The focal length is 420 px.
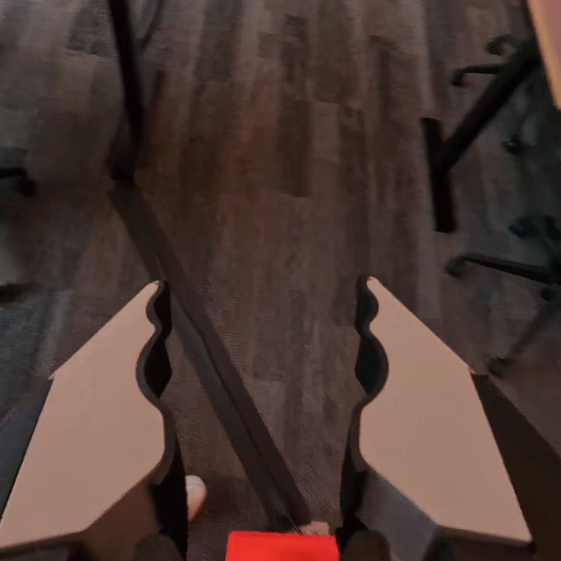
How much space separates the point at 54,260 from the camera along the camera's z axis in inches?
51.83

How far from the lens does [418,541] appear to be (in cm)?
6.2

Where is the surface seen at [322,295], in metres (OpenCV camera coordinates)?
(0.142, 0.064, 1.456)

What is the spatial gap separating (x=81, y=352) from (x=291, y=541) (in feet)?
3.722

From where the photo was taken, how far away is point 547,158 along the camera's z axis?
6.523 ft

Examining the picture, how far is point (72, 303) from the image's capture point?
1269mm

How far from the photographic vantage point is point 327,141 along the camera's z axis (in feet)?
5.801

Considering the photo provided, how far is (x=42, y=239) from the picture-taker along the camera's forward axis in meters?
1.339

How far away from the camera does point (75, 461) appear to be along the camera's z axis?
0.068 metres

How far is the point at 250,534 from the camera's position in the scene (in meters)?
1.007

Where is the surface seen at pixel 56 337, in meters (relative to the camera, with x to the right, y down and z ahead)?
(-0.674, 0.180, 1.214)

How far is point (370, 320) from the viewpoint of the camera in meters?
0.110

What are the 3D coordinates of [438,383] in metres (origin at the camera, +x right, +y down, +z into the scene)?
(0.033, 0.023, 0.088)
